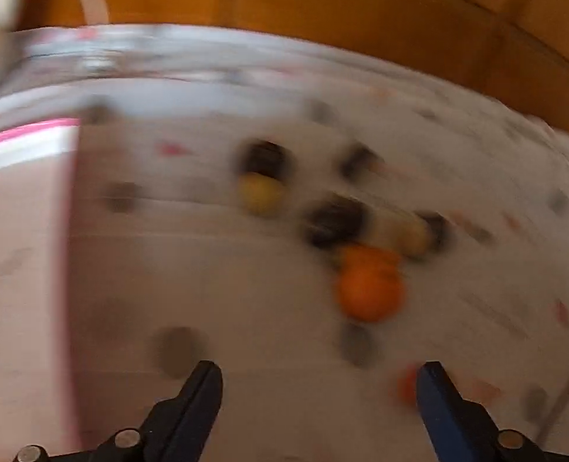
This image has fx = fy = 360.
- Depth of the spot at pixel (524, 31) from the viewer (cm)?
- 40.4 centimetres.
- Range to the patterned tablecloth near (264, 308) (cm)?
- 20.7 centimetres.
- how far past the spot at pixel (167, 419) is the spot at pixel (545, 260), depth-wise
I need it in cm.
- 23.0 centimetres.
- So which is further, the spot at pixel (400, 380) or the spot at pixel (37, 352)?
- The spot at pixel (400, 380).
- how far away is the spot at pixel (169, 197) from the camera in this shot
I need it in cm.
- 24.7 centimetres.
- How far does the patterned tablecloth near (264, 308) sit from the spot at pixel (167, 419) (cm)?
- 13.1 centimetres.
